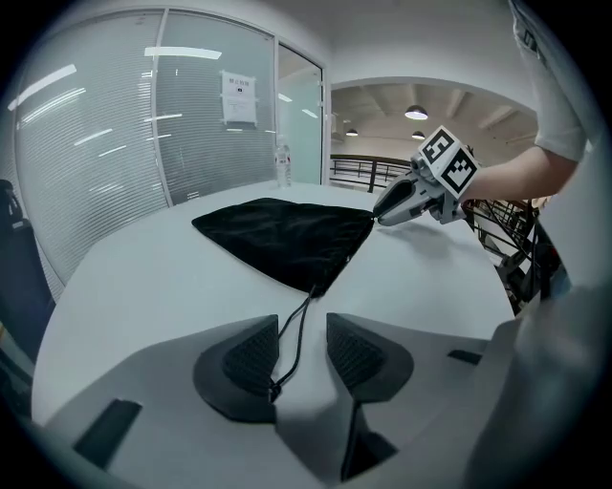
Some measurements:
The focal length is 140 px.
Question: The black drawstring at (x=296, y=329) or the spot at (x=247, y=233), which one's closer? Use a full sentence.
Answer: Out of the spot at (x=247, y=233) and the black drawstring at (x=296, y=329), closest to the camera is the black drawstring at (x=296, y=329).

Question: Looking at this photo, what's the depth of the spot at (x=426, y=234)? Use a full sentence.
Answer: In this image, the depth of the spot at (x=426, y=234) is roughly 244 mm.

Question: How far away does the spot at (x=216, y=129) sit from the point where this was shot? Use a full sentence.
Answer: From the viewpoint of this photo, the spot at (x=216, y=129) is 854 mm away.

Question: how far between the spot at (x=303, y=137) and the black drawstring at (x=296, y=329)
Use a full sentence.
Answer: The real-world distance between the spot at (x=303, y=137) and the black drawstring at (x=296, y=329) is approximately 2235 mm.

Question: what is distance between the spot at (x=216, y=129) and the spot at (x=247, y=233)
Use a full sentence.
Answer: A straight line from the spot at (x=216, y=129) to the spot at (x=247, y=233) would be 1239 mm long.

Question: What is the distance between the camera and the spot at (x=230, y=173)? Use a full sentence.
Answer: Along the camera's viewing axis, the spot at (x=230, y=173) is 1111 mm out.

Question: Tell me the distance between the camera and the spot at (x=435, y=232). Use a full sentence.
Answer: In this image, the depth of the spot at (x=435, y=232) is roughly 252 mm.

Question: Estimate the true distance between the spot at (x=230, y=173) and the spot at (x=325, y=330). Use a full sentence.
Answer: The Euclidean distance from the spot at (x=230, y=173) to the spot at (x=325, y=330) measures 1387 mm.

